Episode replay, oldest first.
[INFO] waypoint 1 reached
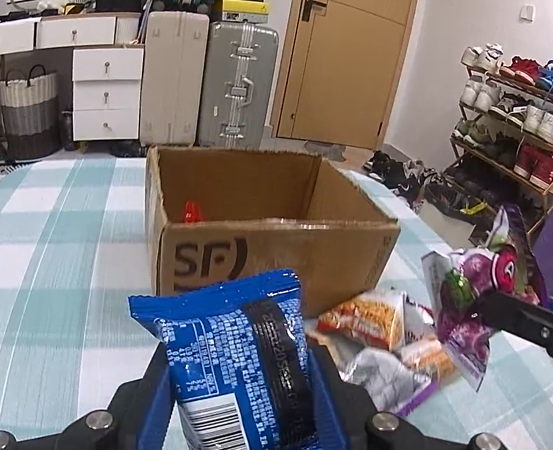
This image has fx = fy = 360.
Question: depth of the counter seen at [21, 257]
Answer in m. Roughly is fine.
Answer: 0.4 meters

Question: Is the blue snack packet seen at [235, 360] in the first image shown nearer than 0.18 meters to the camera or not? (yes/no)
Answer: Yes

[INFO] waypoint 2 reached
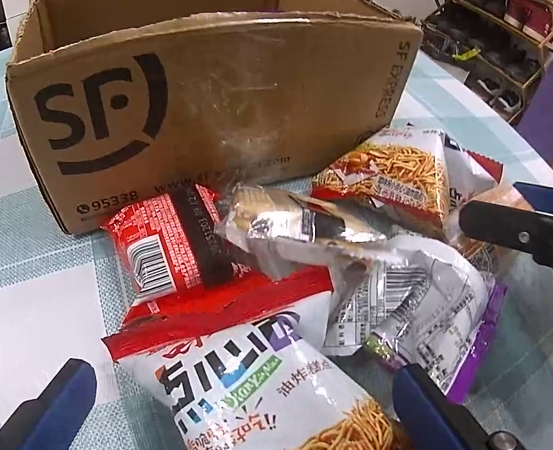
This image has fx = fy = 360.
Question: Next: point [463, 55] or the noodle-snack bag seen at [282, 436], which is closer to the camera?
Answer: The noodle-snack bag seen at [282, 436]

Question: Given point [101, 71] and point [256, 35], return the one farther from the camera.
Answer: Point [256, 35]

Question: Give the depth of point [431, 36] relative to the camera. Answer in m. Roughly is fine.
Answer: 1.5 meters

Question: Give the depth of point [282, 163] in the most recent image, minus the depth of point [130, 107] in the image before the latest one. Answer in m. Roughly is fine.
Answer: -1.8 meters

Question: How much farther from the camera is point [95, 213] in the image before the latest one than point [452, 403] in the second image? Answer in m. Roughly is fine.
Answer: 0.4 meters

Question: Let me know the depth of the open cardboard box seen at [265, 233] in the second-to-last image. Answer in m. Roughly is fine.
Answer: 0.3 meters

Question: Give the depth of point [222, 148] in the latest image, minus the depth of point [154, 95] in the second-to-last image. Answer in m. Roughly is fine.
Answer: -1.8 meters

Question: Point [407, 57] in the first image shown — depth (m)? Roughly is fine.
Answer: 3.2 meters

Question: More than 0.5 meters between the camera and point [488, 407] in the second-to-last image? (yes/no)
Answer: No

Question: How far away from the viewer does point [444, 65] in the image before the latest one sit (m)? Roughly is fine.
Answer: 2.7 meters

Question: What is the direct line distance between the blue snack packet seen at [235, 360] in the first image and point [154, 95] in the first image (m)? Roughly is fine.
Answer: 2.2 meters

